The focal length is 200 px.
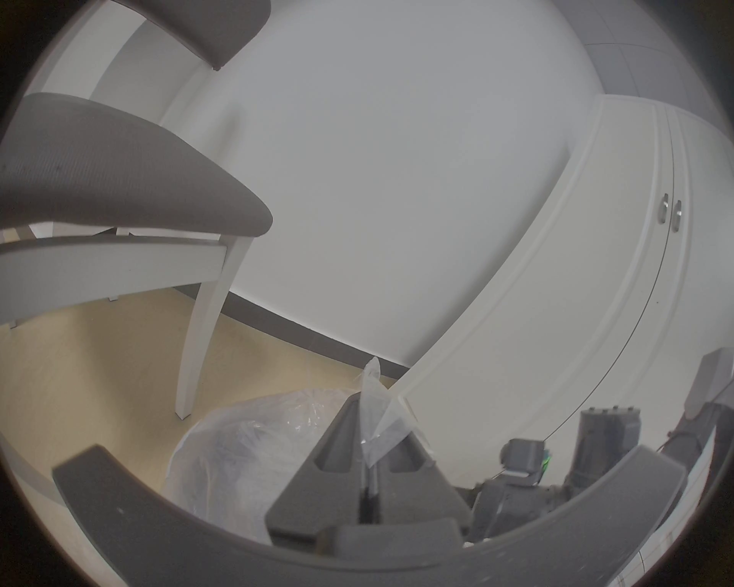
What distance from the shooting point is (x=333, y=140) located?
1.462 feet

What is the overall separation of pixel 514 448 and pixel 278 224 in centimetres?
63.9

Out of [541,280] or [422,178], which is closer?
[541,280]

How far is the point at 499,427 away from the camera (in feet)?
1.103

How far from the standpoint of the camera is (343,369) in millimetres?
778

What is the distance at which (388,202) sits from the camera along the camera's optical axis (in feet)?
1.858

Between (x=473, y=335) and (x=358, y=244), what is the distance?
0.434 metres

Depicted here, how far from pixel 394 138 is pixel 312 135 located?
23.2 cm

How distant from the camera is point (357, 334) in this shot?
0.771 meters

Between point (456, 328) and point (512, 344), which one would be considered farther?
point (456, 328)

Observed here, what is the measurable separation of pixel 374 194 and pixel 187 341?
0.561m

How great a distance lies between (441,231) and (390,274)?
0.783 feet

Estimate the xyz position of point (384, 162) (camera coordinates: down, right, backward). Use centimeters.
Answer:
(-38.0, 5.3, -50.8)

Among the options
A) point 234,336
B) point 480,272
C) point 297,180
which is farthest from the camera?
point 480,272

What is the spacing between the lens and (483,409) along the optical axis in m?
0.388

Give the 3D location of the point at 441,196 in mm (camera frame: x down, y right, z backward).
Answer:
(-326, 250, -596)

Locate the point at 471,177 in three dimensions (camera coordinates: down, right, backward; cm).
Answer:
(-41.0, 36.6, -58.0)

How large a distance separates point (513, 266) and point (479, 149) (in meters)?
0.426

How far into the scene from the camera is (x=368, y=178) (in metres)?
0.519

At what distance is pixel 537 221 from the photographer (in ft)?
1.546

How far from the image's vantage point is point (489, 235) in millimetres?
713

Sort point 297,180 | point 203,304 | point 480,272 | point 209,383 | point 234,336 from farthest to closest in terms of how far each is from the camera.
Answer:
1. point 480,272
2. point 234,336
3. point 297,180
4. point 209,383
5. point 203,304

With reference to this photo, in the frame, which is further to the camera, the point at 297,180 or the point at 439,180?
the point at 439,180
